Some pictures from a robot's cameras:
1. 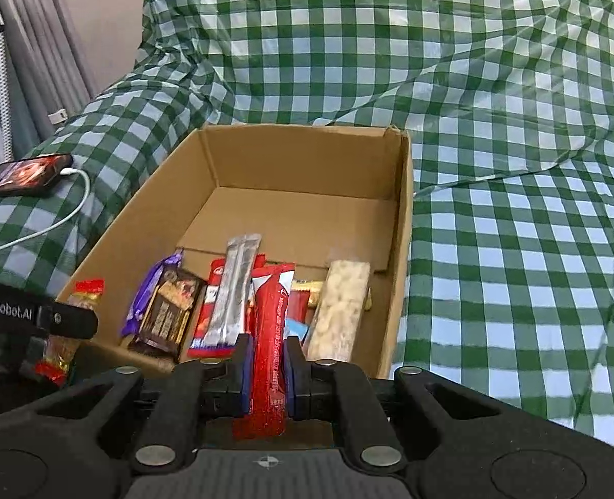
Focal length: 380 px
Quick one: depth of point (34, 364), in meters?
Close to 0.320 meters.
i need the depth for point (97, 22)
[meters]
I'd say 0.829 meters.
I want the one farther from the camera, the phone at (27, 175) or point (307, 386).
That would be the phone at (27, 175).
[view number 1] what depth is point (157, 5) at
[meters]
Close to 0.639 meters.
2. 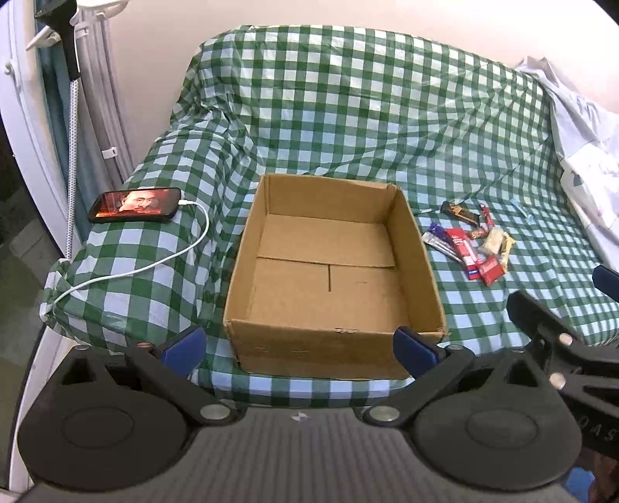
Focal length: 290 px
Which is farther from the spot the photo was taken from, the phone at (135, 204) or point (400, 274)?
Point (400, 274), it's more distant.
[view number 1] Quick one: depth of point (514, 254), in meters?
Point (514, 254) sits about 0.436 meters away.
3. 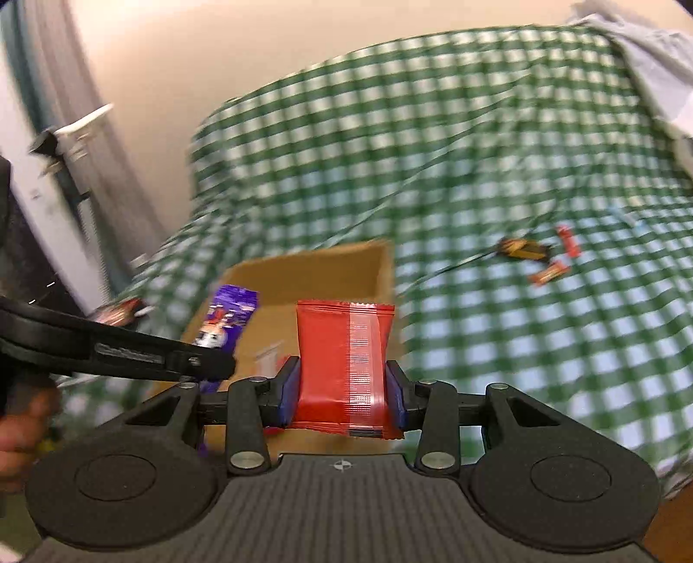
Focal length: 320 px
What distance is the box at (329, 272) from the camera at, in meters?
The depth is 0.532 meters.
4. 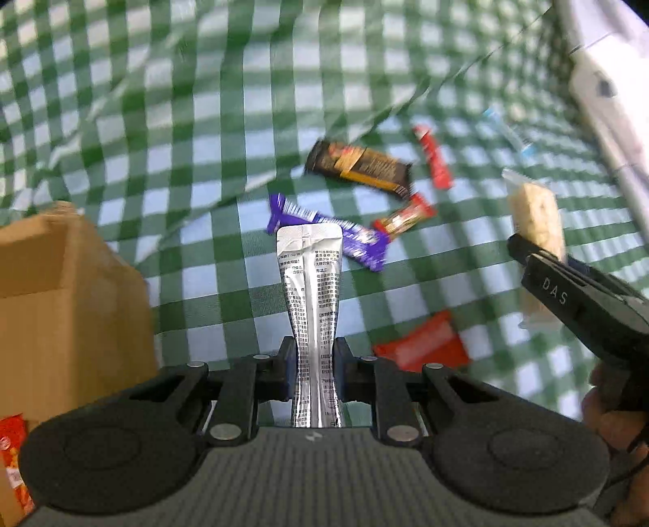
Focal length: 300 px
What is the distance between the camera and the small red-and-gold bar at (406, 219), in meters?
Roughly 0.283 meters from the viewpoint.
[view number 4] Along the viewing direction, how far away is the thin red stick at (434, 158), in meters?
Approximately 0.306 meters.
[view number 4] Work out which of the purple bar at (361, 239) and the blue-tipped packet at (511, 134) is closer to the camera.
The purple bar, I think.
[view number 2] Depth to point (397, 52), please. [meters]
0.625 meters.
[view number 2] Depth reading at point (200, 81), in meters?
Looks like 0.656 meters.
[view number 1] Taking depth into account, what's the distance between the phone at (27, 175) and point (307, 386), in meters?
Around 0.480 meters, point to point.
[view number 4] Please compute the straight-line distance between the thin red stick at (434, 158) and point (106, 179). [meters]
I get 0.384 meters.
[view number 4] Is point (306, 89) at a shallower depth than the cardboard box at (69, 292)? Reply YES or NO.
NO
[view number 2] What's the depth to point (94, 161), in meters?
Estimated at 0.691 meters.
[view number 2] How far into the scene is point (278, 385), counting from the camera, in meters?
Depth: 0.403 meters.
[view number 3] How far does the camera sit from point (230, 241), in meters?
Depth: 0.732 meters.
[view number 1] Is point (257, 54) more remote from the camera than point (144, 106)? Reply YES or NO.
YES
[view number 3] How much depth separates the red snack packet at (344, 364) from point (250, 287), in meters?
Just about 0.452 meters.
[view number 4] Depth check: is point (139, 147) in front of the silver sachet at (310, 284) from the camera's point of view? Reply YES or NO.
NO
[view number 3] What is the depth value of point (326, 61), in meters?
0.624 meters, roughly.
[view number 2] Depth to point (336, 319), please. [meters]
Its depth is about 0.446 meters.
